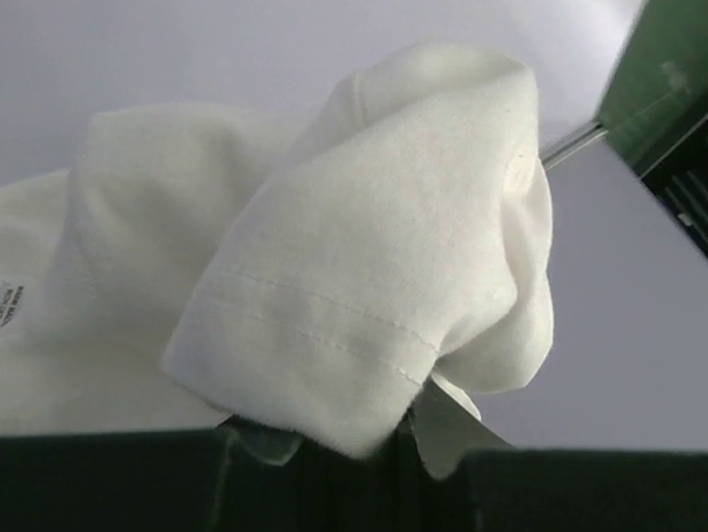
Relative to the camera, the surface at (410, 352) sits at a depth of 9.9 cm.
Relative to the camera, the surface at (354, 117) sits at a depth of 12.6 cm.
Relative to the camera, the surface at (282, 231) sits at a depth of 10.4 cm.
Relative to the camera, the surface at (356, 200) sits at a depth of 10.5 cm.
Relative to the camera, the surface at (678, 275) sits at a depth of 82.0 cm.
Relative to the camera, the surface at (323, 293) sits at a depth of 10.0 cm.
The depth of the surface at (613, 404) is 77.0 cm.
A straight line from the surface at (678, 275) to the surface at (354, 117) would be 86.4 cm long.
